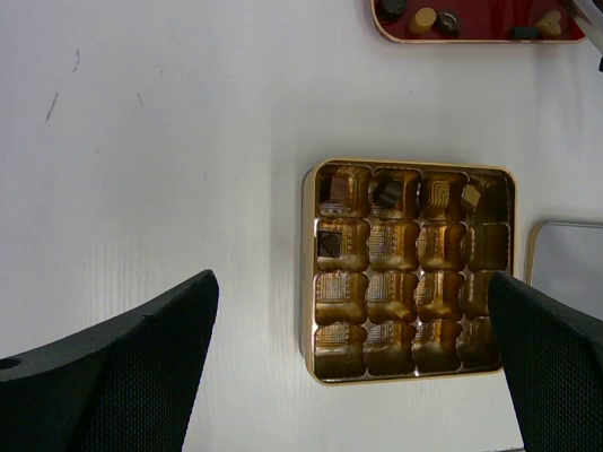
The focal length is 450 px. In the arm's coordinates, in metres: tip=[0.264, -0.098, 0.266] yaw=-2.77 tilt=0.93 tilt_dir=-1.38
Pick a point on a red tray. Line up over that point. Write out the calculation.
Red tray: pixel (490, 6)
Going straight down, the gripper lands at: (285, 256)
Error right in the image: about 0.197 m
Error up in the image: about 0.246 m
Image right, in the arm's axes = (cos(yaw), sin(yaw)) = (cos(-2.77), sin(-2.77)) = (-0.932, -0.363)
Image up, in the arm's axes = (-sin(yaw), cos(yaw)) = (0.363, -0.932)
Move = error right * image right + error up * image up = 0.197 * (-0.932, -0.363) + 0.246 * (0.363, -0.932) = (-0.094, -0.301) m
New position = tip + move = (0.264, -0.098) + (-0.094, -0.301) = (0.170, -0.399) m
Distance to move = sqrt((-0.094)^2 + (-0.301)^2) = 0.315 m
Lined up before the move (within 0.02 m)? 0.315 >= 0.02, so no
